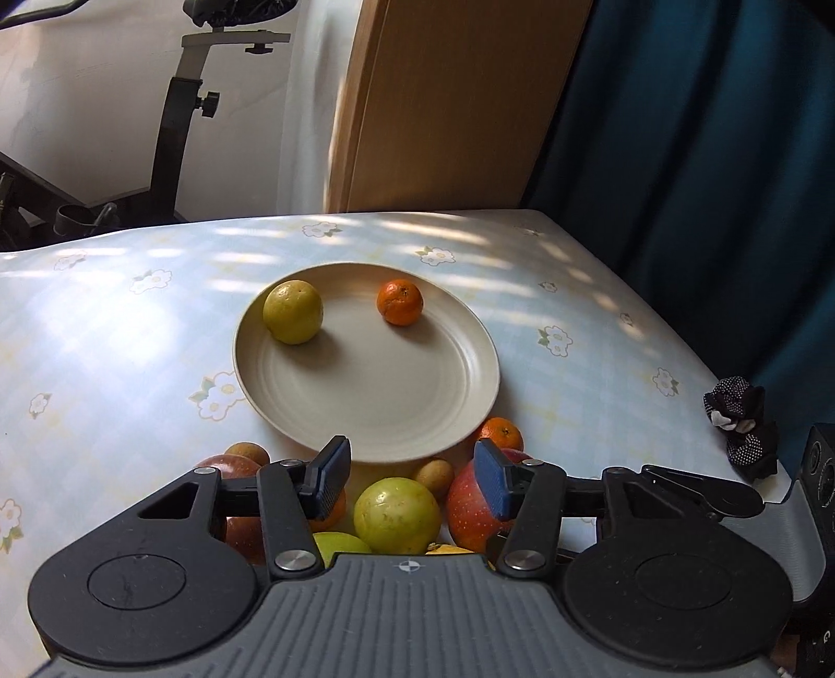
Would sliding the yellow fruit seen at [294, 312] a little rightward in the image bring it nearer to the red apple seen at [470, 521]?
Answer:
yes
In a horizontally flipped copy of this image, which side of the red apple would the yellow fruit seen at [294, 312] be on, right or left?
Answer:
right
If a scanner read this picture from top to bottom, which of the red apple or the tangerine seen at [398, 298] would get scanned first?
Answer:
the tangerine
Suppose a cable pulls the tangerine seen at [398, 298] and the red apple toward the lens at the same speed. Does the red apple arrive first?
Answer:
yes
